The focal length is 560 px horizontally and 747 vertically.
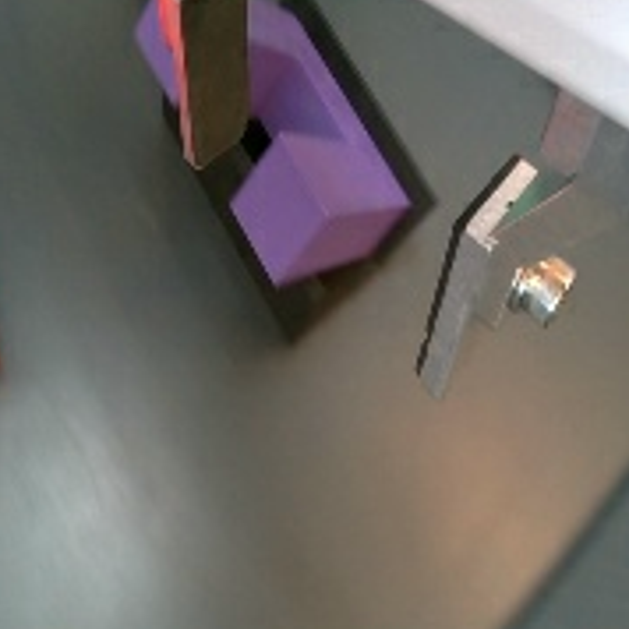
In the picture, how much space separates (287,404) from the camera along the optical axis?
10.74 inches

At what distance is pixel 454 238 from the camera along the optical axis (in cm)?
11.5

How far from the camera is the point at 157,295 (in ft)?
0.892

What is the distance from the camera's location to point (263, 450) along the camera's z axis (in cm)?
26.4

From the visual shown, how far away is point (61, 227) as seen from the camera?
0.883 feet

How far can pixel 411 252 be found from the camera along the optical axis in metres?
0.314

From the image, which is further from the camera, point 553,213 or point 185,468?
point 185,468

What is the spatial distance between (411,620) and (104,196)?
218 mm

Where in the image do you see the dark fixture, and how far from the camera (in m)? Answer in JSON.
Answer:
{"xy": [295, 305], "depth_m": 0.256}

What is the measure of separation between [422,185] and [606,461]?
6.04 inches

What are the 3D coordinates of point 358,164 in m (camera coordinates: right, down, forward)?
(0.019, -0.050, 0.252)

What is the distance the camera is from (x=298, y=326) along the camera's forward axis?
264 mm

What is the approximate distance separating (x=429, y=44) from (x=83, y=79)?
21.0 centimetres

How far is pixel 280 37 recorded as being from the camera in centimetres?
26.0

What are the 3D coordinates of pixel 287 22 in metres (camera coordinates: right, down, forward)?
(-0.014, -0.109, 0.281)

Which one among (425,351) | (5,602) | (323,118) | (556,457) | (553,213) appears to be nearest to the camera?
(553,213)

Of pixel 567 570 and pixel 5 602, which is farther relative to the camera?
pixel 567 570

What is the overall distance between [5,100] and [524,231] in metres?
0.275
